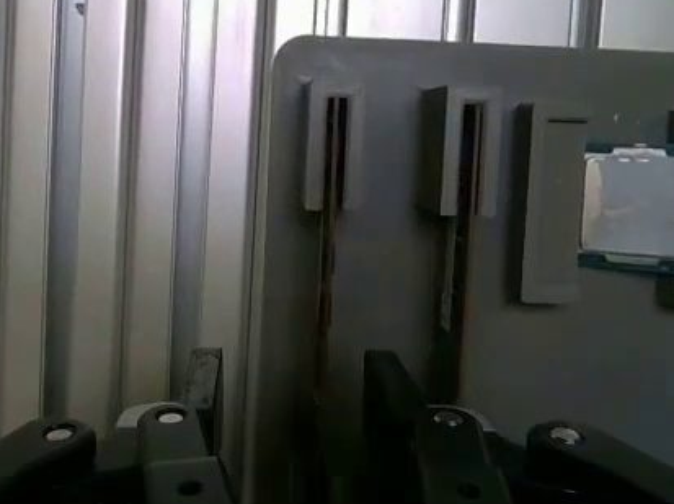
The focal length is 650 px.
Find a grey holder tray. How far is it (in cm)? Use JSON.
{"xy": [656, 359], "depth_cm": 19.3}
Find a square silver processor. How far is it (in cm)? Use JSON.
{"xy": [642, 211], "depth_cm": 18.2}
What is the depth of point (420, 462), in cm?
9.4
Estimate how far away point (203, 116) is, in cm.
19.7
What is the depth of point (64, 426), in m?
0.104
